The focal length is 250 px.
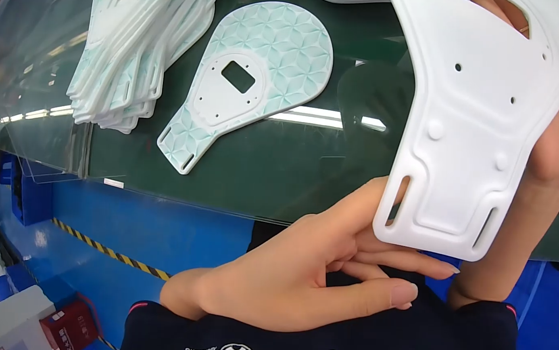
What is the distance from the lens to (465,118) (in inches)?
3.34

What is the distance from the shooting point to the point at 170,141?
1.015ft

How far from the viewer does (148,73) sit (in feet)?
0.882

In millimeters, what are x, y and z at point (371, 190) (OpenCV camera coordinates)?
(42, 7, 109)

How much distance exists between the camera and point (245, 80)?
0.950ft

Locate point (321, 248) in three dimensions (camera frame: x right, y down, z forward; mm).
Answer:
(18, 33, 105)

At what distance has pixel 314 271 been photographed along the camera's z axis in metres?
0.107

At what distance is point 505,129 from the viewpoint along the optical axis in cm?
8.0

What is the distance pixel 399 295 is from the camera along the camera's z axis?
0.322 feet

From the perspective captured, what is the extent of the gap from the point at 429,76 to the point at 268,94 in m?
0.221

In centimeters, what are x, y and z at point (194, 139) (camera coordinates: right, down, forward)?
(-10.9, -4.6, 30.2)

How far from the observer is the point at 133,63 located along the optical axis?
0.240m

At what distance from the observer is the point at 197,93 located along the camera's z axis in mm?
301
